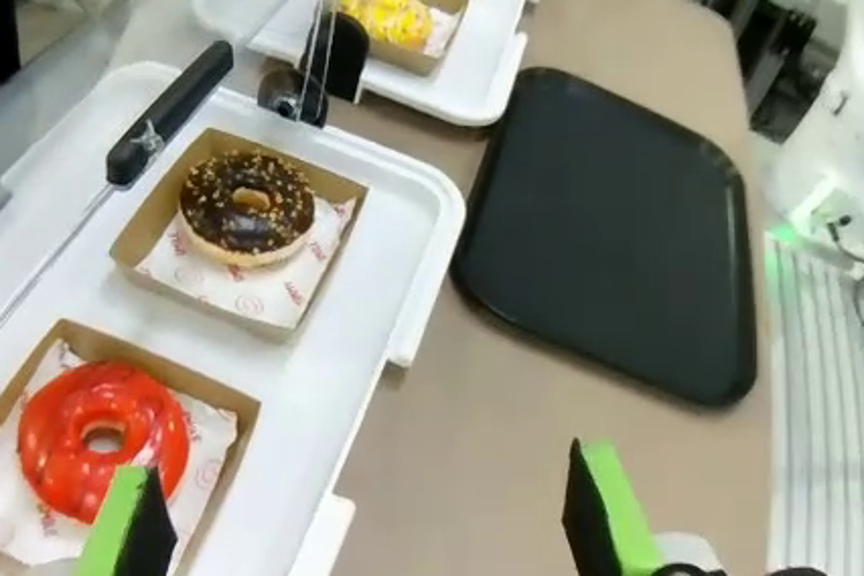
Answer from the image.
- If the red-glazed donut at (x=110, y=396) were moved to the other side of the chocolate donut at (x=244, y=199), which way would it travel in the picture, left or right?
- right
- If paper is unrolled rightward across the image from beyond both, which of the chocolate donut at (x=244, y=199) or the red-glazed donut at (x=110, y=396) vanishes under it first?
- the red-glazed donut
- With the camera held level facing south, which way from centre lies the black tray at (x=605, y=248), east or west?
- west
